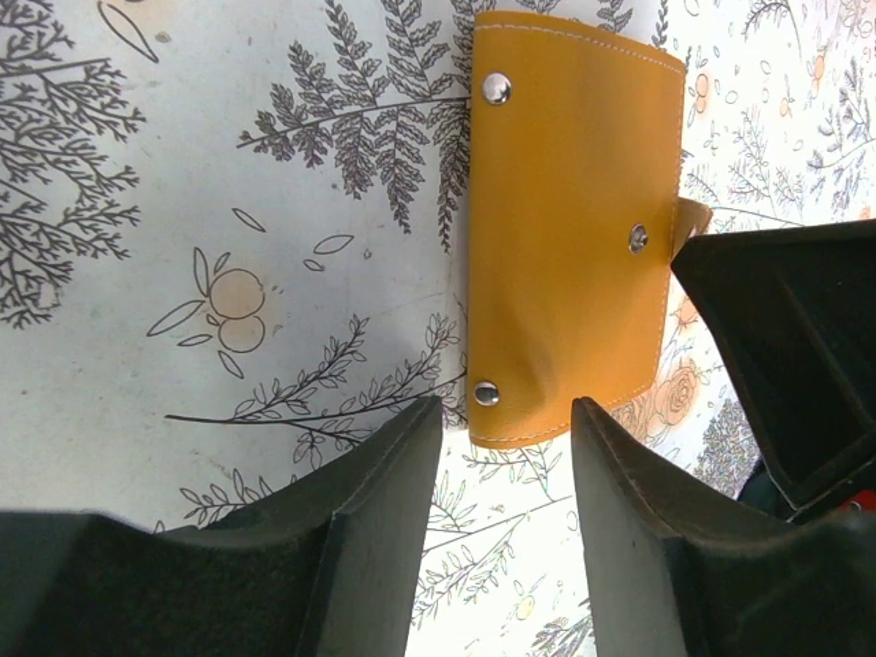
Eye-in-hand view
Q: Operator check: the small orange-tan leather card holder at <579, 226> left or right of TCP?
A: right
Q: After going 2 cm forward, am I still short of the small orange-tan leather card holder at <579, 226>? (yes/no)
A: Yes.
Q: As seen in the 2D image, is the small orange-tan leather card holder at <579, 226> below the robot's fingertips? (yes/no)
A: No.
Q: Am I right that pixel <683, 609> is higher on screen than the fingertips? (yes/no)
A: No.
